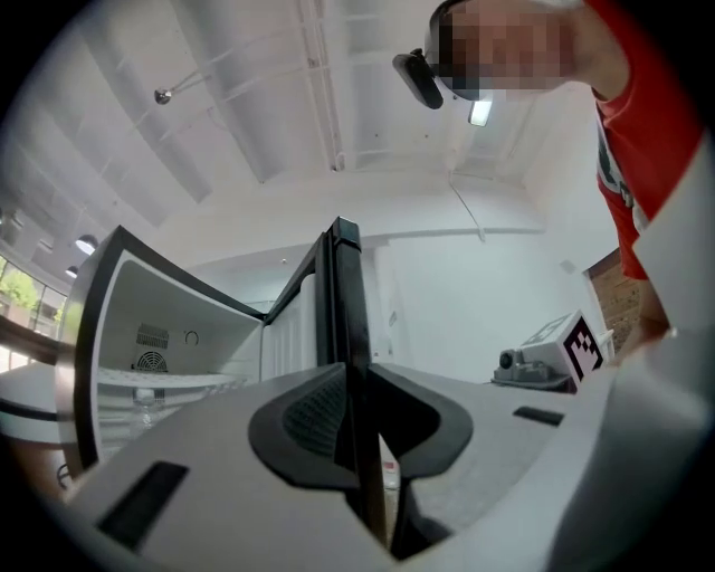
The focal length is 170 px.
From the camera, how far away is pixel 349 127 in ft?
5.28

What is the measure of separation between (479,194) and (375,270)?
2407 millimetres

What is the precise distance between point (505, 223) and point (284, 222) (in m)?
2.72

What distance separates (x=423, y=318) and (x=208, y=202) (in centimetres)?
396.0

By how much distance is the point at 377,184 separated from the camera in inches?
78.66

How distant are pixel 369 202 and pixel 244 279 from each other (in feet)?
12.43

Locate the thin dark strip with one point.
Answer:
[343,302]

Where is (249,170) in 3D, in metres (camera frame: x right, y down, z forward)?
(-1.639, -1.743, 2.019)

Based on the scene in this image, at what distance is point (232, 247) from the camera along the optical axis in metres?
1.79

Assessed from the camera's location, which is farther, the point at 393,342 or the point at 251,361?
the point at 393,342

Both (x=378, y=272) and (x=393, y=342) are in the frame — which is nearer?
(x=393, y=342)

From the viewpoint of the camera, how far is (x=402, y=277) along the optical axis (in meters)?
1.54

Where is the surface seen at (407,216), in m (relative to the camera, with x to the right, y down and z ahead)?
(0.548, -0.754, 1.741)

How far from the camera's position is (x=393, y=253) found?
5.413ft

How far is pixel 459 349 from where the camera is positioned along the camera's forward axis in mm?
1274

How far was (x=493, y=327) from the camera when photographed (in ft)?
4.27

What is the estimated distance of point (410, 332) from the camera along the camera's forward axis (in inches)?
53.07

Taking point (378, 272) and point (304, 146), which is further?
point (378, 272)
